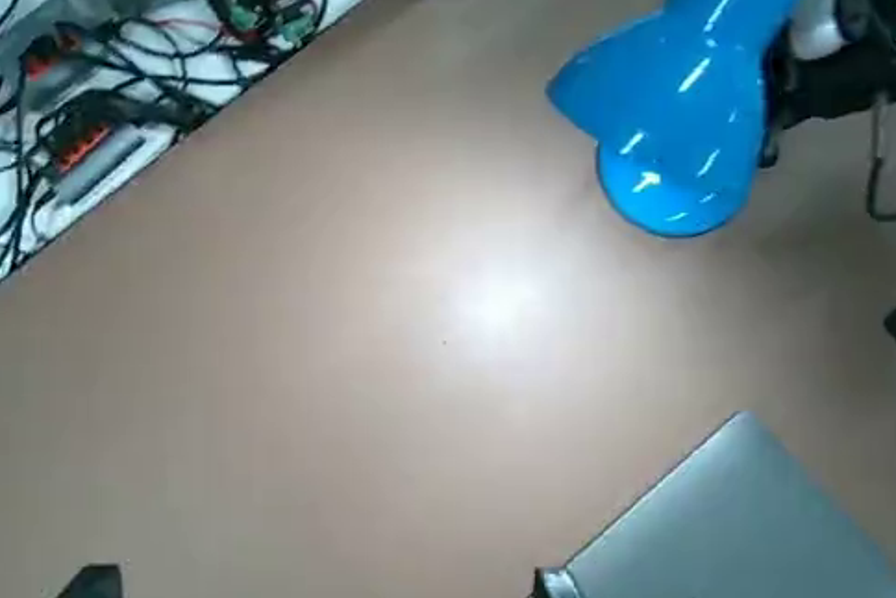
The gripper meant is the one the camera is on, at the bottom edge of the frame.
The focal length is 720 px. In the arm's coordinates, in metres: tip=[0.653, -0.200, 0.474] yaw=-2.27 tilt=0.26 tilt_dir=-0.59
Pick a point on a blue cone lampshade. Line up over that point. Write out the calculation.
Blue cone lampshade: at (702, 97)
Going straight down, the gripper lands at: (385, 478)
Error right in the picture: about 0.155 m
Error up in the picture: about 0.187 m
Picture right, in the arm's axes = (cos(yaw), sin(yaw)) = (cos(-2.27), sin(-2.27)) = (-0.644, -0.765)
Picture up, in the arm's axes = (-sin(yaw), cos(yaw)) = (0.765, -0.644)
Move = error right * picture right + error up * picture up = 0.155 * (-0.644, -0.765) + 0.187 * (0.765, -0.644) = (0.043, -0.239) m
Target = tip + move = (0.653, -0.200) + (0.043, -0.239) = (0.696, -0.439) m
Distance to move = sqrt(0.043^2 + (-0.239)^2) = 0.243 m
Lined up to begin with (within 0.02 m)? 0.243 >= 0.02, so no
